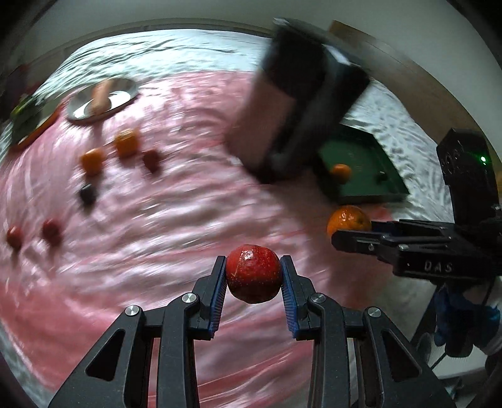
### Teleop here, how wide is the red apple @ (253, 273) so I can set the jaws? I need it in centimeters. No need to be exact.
Probably around 3 centimeters.

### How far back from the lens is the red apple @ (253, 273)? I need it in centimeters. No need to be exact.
That's 10 centimeters.

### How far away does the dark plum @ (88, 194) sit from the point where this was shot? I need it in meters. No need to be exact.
The depth is 0.18 meters.

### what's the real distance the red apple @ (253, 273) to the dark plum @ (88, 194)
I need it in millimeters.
The distance is about 234 millimeters.

